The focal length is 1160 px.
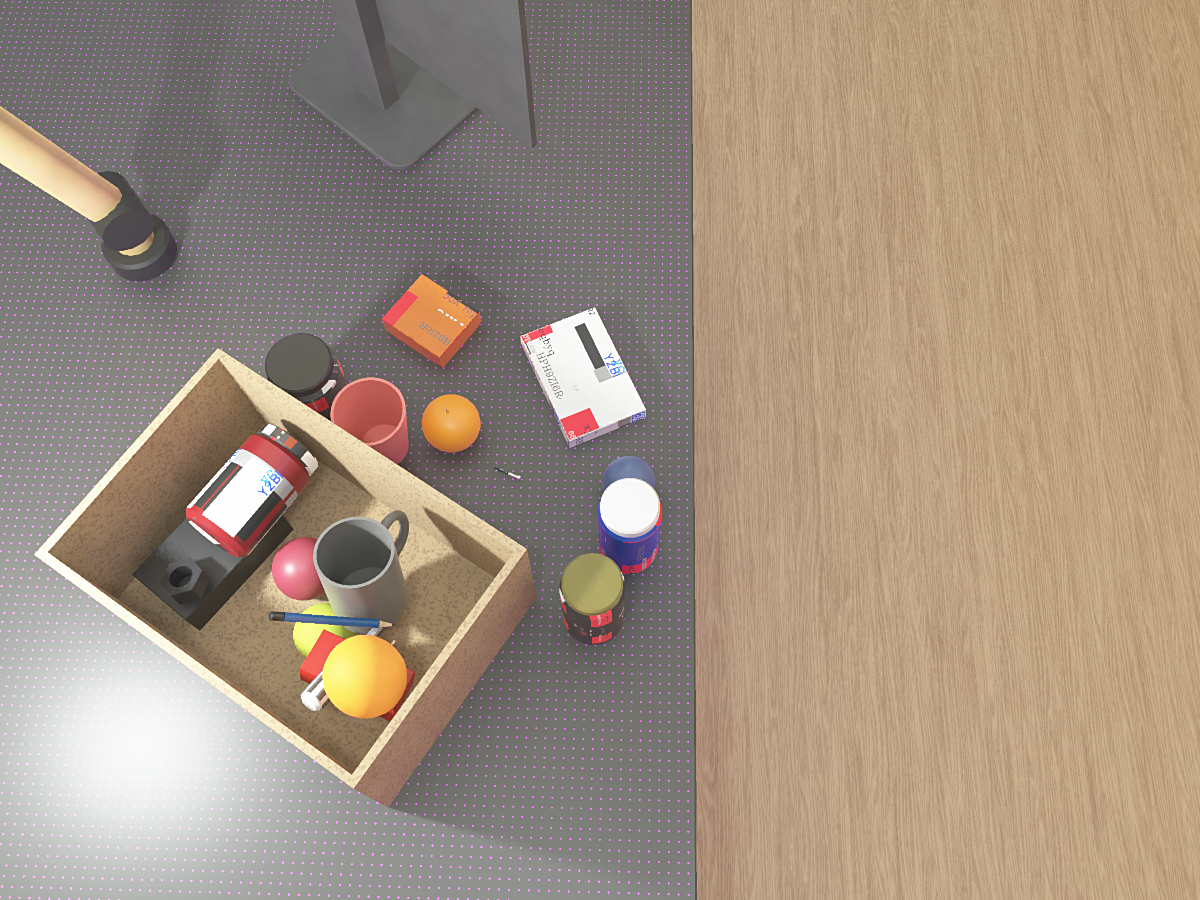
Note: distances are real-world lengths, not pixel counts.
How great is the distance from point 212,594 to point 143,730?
6.08 inches

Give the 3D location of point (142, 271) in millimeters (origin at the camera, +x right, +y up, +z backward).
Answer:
(-540, 211, -1370)

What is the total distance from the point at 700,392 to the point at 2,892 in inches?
52.43

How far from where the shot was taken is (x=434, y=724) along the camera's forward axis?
1.14 meters

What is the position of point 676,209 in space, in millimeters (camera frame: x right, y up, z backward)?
(94, 296, -1426)

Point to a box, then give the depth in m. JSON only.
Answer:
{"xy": [432, 321], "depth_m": 1.336}

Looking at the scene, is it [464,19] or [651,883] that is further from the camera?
[464,19]

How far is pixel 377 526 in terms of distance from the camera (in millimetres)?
1112

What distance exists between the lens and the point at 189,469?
1227 millimetres

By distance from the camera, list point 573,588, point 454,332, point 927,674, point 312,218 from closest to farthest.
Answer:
point 573,588 < point 454,332 < point 312,218 < point 927,674

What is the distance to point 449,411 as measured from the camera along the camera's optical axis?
125.9cm

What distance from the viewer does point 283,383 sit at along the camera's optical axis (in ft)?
4.00

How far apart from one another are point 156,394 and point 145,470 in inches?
8.14

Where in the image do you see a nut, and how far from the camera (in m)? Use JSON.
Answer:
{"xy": [178, 575], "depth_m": 1.189}

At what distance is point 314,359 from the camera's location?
1.23m

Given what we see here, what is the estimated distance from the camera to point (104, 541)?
3.804 ft

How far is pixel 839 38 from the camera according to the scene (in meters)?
2.39

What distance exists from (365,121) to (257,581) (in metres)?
0.60

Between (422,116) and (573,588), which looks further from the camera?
(422,116)
